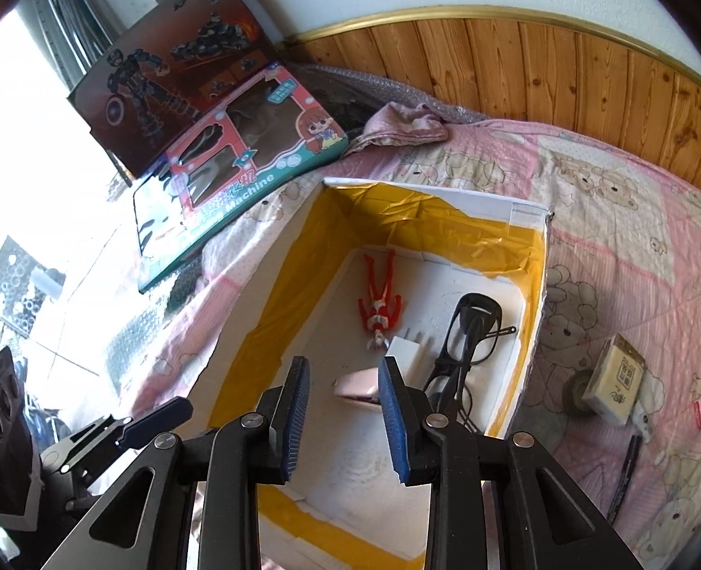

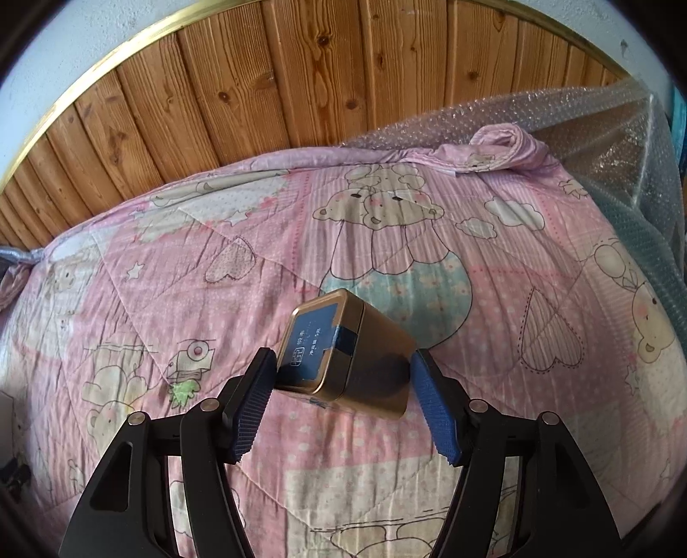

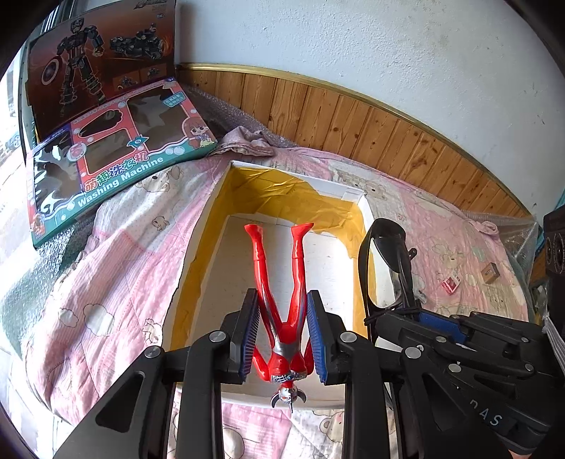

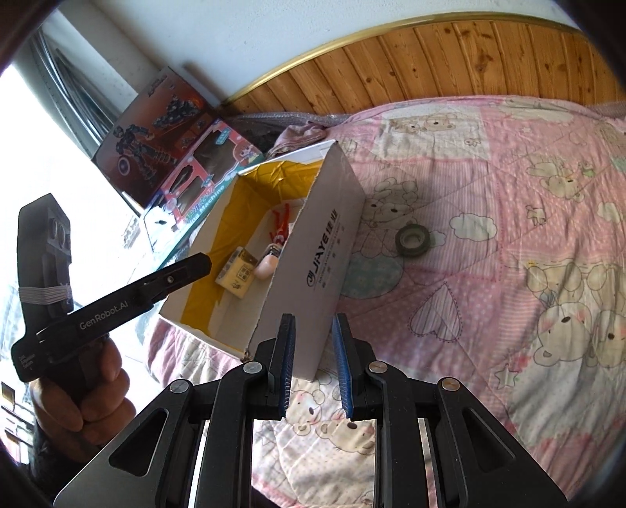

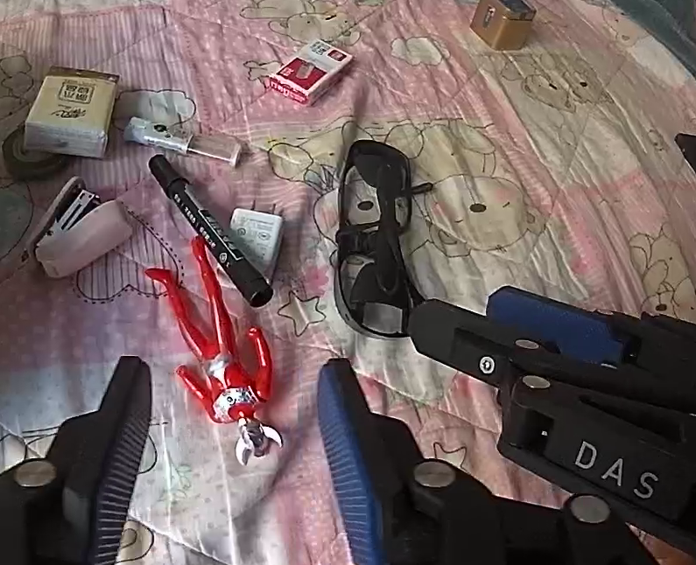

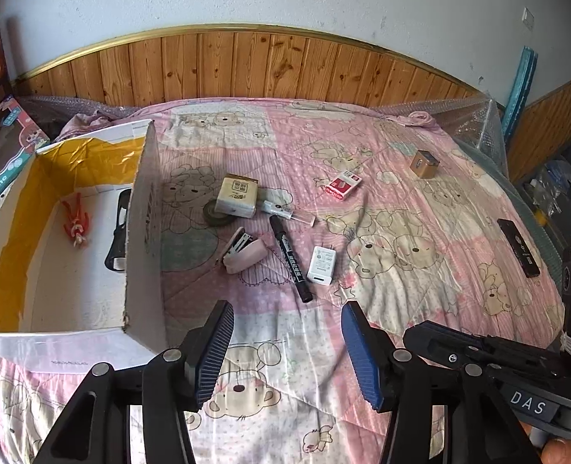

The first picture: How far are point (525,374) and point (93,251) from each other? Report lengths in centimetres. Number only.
481.5
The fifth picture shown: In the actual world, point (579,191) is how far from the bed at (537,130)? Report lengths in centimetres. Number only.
7.0
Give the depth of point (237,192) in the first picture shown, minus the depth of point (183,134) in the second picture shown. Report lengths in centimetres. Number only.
21.4
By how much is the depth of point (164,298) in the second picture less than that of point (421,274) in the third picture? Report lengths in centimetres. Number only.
21.2
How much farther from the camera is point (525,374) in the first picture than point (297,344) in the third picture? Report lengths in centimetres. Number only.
2.0
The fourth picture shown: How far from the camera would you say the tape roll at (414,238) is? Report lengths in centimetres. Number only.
30.6
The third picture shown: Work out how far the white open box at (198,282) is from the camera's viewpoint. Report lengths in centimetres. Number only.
26.2
